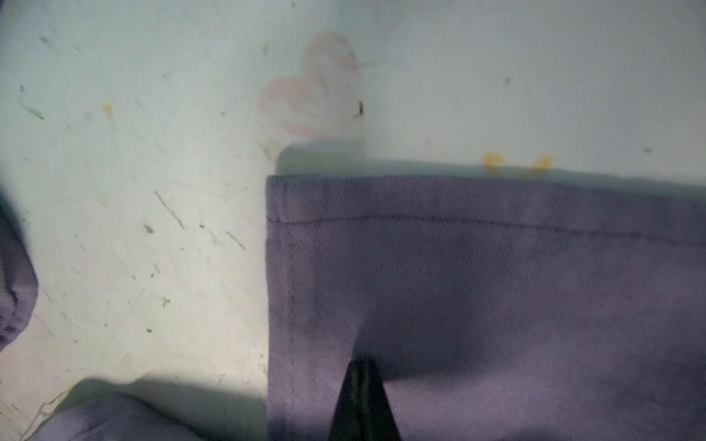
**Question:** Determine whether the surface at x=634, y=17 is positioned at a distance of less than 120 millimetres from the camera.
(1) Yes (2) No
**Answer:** (1)

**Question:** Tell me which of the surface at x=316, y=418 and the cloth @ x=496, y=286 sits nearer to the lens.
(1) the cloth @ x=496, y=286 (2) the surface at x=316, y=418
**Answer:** (1)

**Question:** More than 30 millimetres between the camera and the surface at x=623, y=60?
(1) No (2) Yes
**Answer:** (2)

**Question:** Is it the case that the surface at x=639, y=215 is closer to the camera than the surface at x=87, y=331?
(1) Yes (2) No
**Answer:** (1)

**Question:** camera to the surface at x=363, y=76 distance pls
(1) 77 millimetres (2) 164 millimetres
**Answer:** (1)

